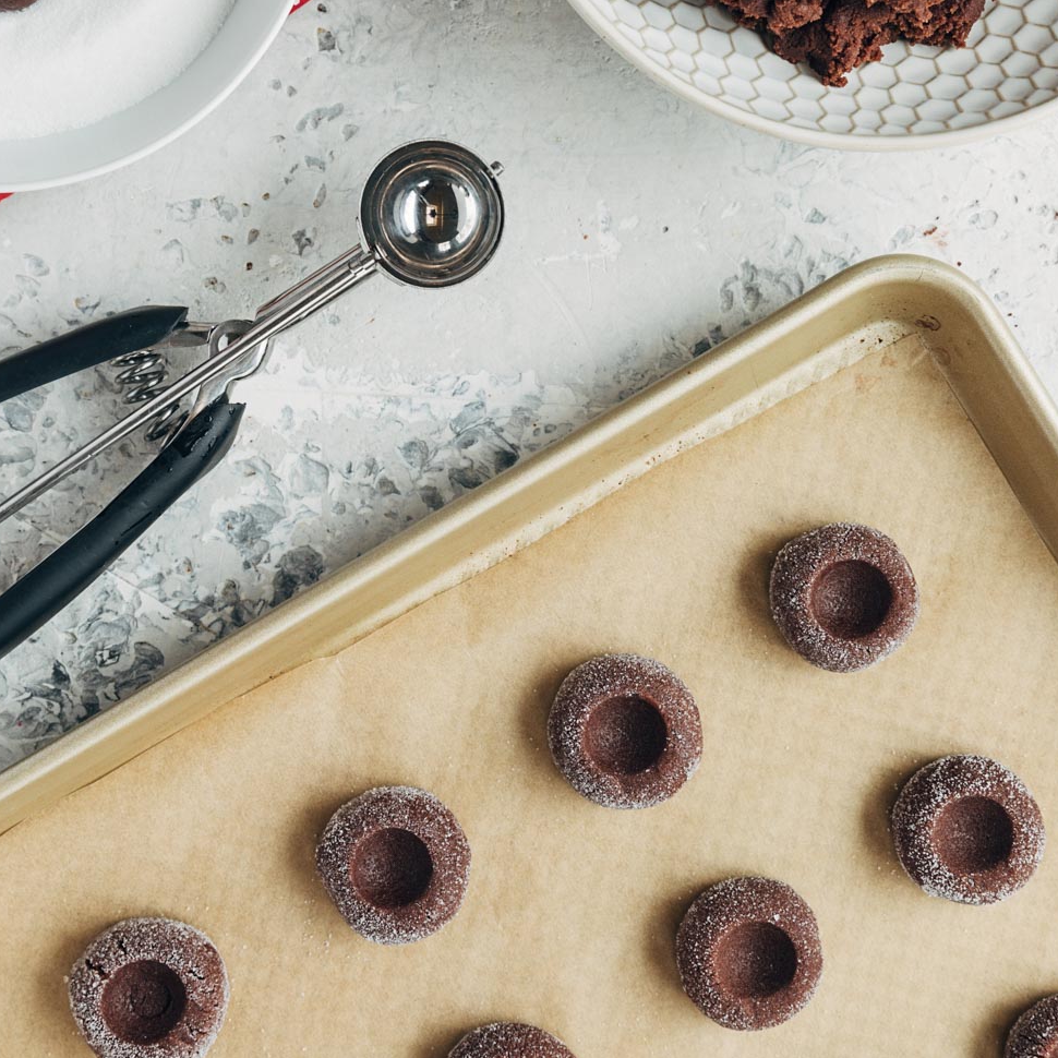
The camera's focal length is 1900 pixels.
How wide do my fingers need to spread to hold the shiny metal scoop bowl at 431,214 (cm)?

That'd be about 3.6cm.

